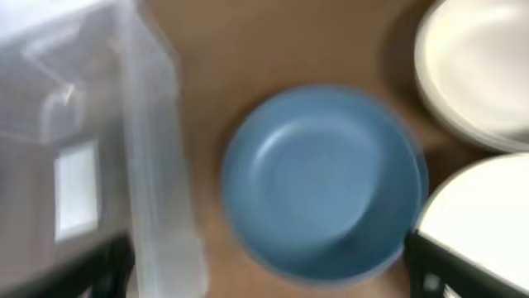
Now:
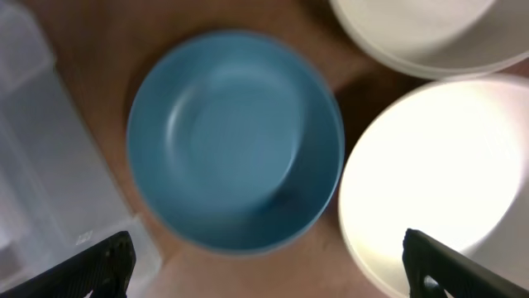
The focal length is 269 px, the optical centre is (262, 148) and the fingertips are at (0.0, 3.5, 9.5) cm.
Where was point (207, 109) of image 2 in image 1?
[293, 150]
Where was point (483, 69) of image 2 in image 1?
out of view
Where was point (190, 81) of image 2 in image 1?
[285, 123]
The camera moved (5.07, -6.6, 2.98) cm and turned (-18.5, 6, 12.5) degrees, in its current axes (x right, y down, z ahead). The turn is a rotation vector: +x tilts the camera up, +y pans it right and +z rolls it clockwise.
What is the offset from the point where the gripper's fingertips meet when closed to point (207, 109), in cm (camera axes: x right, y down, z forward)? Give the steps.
Same point in image 1: (293, 150)
Lens distortion: small
With the camera's turn undone = (293, 150) rotated by (18.5, -6, -12.5) degrees = (255, 57)
Shift in y = 57 - 109 = -52 px
Pixels from centre = 57 - 148 = -91 px
Depth = (focal length * move down - pixels from centre * move ahead) / shift = (269 * (-6.6) - (-91) * 2.98) / (-52) = (-1775.4 - (-271.18)) / (-52) = -1504.22 / (-52) = 28.9 cm
Right of the camera = (x - centre x) * depth / focal length = (207 - 262) * 28.9 / 269 = -5.9 cm
Down from the camera = (y - centre y) * depth / focal length = (109 - 148) * 28.9 / 269 = -4.2 cm
From the fingertips = (right, down, depth) - fingertips = (-5.9, -4.2, 28.9) - (0.0, 3.5, 9.5) = (-5.9, -7.7, 19.4) cm
Is that point where the fingertips would close? no
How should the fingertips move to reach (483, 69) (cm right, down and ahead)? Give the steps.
Same point in image 1: out of view, so can't triangulate
Depth ≈ 22.2 cm
Right of the camera ≈ 18.5 cm
Down from the camera ≈ -6.6 cm
From the fingertips = (right, down, depth) - fingertips = (18.5, -6.6, 22.2) - (0.0, 3.5, 9.5) = (18.5, -10.1, 12.7) cm
Is that point where the fingertips would close? no
